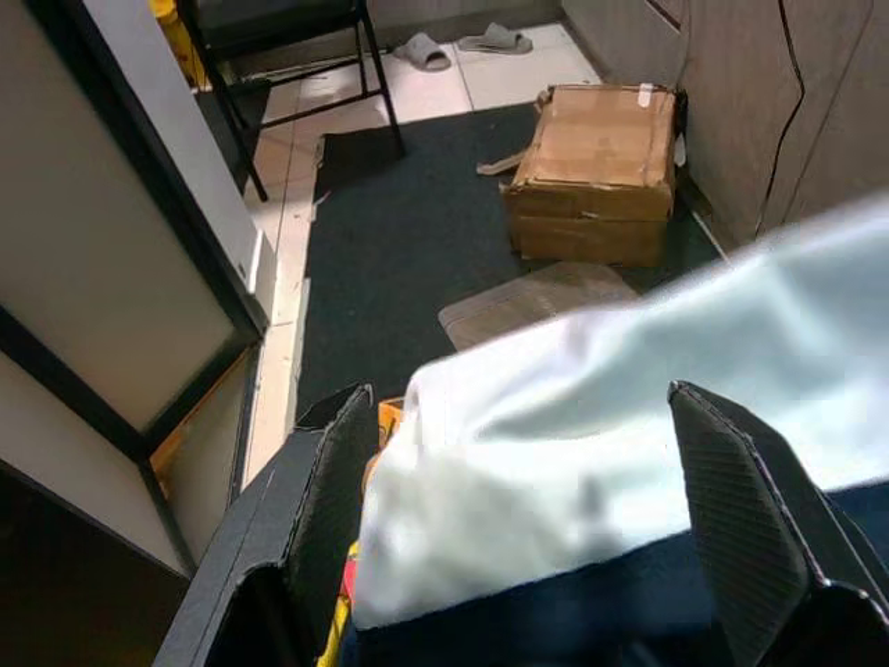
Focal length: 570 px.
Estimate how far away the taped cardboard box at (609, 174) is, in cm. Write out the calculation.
True size ~ 27.4 cm
Edge pixels: (514, 173), (674, 176)
Size in pixels = sqrt((674 - 514)**2 + (176 - 173)**2) = 160 px
Distance from the camera = focal length * true size / size in pixels = 570 * 27.4 / 160 = 97.6 cm
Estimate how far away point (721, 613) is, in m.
0.090
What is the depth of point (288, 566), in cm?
6.8
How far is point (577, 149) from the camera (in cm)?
102.0
